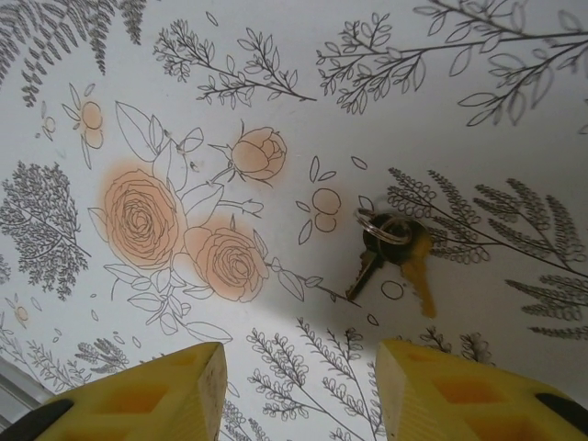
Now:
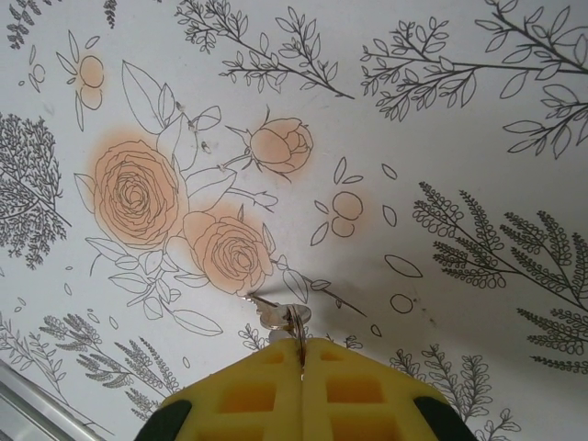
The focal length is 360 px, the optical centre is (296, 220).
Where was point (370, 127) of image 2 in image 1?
[335, 124]
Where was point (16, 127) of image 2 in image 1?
[37, 174]
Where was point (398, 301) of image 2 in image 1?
[388, 288]
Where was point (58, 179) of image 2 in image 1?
[75, 215]
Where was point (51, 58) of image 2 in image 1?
[59, 109]
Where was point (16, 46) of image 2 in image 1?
[31, 104]
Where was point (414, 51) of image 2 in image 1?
[363, 47]
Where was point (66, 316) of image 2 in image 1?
[96, 341]
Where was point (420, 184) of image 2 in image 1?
[389, 170]
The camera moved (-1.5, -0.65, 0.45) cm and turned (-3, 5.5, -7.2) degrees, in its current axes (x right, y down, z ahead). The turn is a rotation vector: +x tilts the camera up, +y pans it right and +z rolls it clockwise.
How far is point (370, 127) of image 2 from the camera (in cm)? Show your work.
Match in image 1: (335, 124)
Lens distortion: small
Without the rotation = (335, 124) rotated by (3, -5.5, 7.2) degrees = (314, 108)
Shift in x = 314 - 370 = -56 px
Pixels from centre = 314 - 296 = 18 px
Depth = (focal length * move right - pixels from centre * move ahead) / shift = (360 * (-1.5) - 18 * 0.45) / (-56) = (-540 - 8.1) / (-56) = -548.1 / (-56) = 9.8 cm
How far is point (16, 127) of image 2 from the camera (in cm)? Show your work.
Match in image 1: (37, 174)
Lens distortion: small
Without the rotation = (37, 174) rotated by (3, -5.5, 7.2) degrees = (-13, 113)
Shift in x = -13 - 16 = -29 px
Pixels from centre = -13 - 296 = -309 px
Depth = (focal length * move right - pixels from centre * move ahead) / shift = (360 * (-1.5) - (-309) * 0.45) / (-29) = (-540 - (-139.05)) / (-29) = -400.95 / (-29) = 13.8 cm
